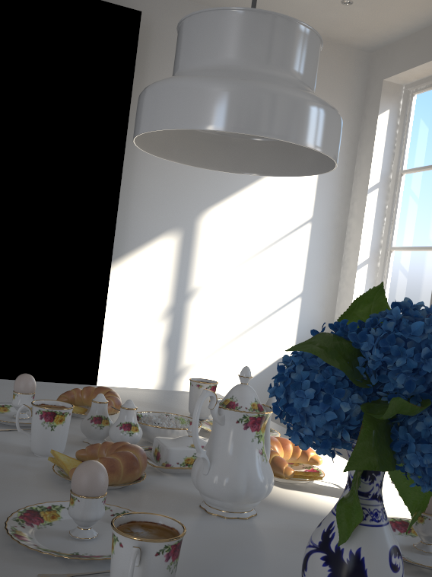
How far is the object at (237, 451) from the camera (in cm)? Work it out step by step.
Edge pixels: (245, 365), (249, 517)
True size ≈ 23.8 cm
Size in pixels = sqrt((249 - 245)^2 + (517 - 365)^2) = 152 px
Focal length ≈ 670 px
Depth = focal length * true size / size in pixels = 670 * 23.8 / 152 = 104.9 cm
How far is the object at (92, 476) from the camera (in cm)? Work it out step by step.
Edge pixels: (71, 479), (108, 479)
True size ≈ 4.9 cm
Size in pixels = 108 - 71 = 37 px
Depth = focal length * true size / size in pixels = 670 * 4.9 / 37 = 88.7 cm
